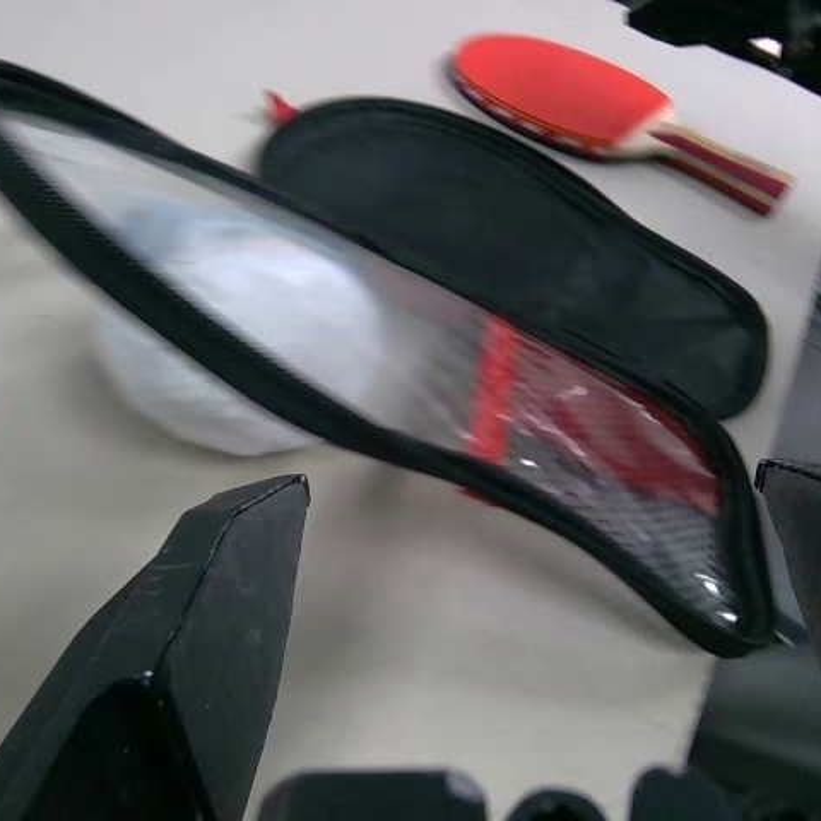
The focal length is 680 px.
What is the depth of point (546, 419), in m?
0.25
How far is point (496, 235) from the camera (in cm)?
33.3
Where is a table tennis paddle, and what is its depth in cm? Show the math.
Position in the image: (596, 94)
Edge pixels: (454, 53), (789, 187)
Size in the image = sqrt((789 - 454)^2 + (187 - 53)^2) = 361 px
Physical size: about 23.3 cm
Depth = focal length * physical size / size in the image = 680 * 23.3 / 361 = 43.9 cm
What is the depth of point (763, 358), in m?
0.31
